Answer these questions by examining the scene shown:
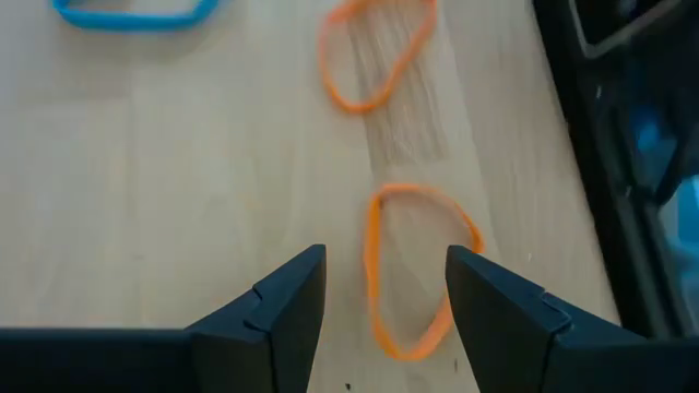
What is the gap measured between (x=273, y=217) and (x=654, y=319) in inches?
6.46

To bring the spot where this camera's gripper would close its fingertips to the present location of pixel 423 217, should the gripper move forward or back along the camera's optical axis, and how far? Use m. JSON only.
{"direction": "forward", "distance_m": 0.038}

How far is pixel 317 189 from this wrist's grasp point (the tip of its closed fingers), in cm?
4.9

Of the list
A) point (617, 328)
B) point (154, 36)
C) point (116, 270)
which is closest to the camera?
point (617, 328)

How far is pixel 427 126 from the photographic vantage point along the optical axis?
0.512ft

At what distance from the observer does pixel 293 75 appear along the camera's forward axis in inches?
6.06

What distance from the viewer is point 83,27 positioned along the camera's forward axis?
5.84 inches

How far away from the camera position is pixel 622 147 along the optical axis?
0.159m

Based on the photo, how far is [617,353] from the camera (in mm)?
45

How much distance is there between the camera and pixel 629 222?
15.4 cm

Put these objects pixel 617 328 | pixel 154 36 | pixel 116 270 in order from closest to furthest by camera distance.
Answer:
pixel 617 328 → pixel 116 270 → pixel 154 36

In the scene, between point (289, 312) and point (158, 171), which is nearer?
point (289, 312)

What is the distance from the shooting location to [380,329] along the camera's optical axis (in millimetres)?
136

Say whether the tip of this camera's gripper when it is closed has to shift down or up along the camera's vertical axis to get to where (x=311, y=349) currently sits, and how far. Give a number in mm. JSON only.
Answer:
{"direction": "down", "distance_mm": 18}

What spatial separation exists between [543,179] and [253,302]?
0.460ft

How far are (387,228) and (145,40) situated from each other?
0.130 meters

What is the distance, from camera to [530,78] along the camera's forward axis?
16.7 cm

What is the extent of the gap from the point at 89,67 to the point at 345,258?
0.435 feet

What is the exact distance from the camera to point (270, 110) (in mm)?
150

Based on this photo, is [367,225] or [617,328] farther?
[367,225]

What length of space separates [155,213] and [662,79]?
0.669 ft

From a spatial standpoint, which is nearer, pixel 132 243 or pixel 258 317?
pixel 258 317

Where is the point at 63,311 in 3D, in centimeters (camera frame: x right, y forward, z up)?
(-10.4, 12.6, -4.0)

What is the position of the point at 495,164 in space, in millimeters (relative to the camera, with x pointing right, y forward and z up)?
(63, 156, 16)

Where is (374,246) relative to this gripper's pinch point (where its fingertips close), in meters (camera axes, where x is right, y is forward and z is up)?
(-0.002, 0.033, 0.000)

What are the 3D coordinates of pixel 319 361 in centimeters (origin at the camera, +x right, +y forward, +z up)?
(-1.2, 13.2, -6.1)

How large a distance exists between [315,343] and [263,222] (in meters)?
0.061
